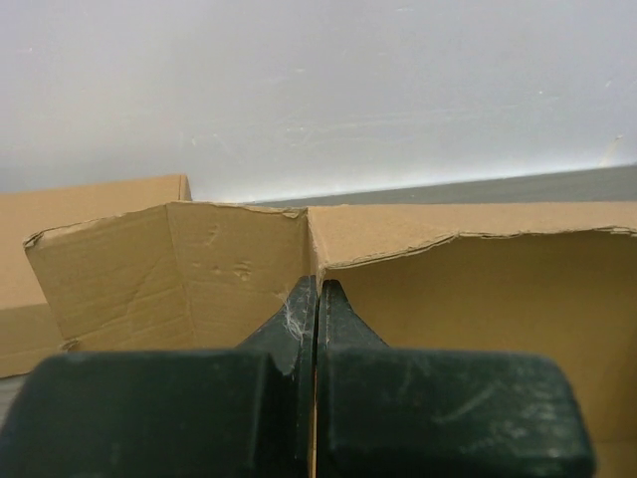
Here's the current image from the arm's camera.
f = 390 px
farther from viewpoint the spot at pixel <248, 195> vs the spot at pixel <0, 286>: the spot at pixel <248, 195>
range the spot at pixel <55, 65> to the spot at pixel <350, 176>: 36 centimetres
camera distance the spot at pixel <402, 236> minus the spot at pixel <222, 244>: -5 centimetres
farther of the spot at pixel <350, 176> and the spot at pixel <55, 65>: the spot at pixel <350, 176>
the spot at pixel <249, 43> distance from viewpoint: 42 centimetres
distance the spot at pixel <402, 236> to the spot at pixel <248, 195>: 41 centimetres
